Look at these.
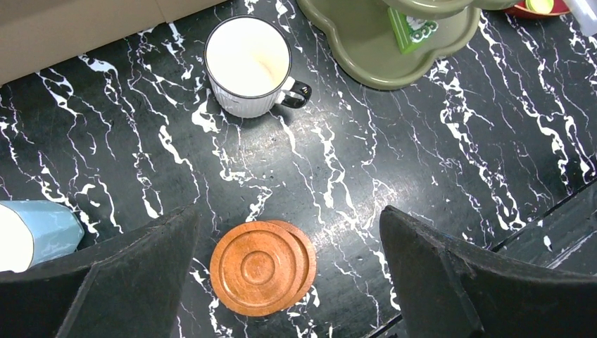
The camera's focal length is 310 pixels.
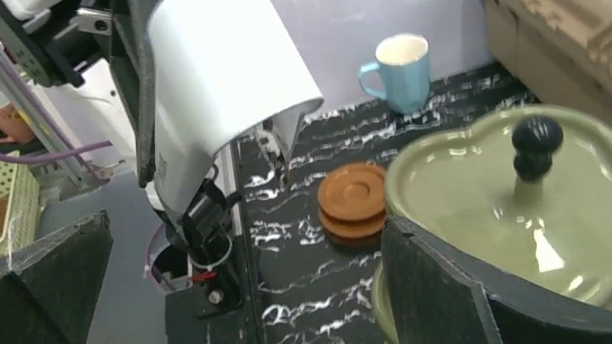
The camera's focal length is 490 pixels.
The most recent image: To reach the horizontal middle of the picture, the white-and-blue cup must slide left.
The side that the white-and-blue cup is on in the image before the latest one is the left.
